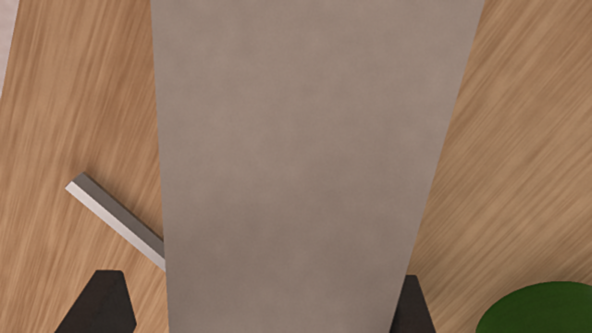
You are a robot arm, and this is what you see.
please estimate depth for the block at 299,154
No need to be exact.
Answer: About 0.07 meters
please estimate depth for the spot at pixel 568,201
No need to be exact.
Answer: About 0.13 meters
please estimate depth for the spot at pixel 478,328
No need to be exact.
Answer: About 0.15 meters
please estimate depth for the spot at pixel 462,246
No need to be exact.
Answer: About 0.14 meters
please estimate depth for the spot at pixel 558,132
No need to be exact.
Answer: About 0.12 meters
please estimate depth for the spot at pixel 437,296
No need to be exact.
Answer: About 0.15 meters
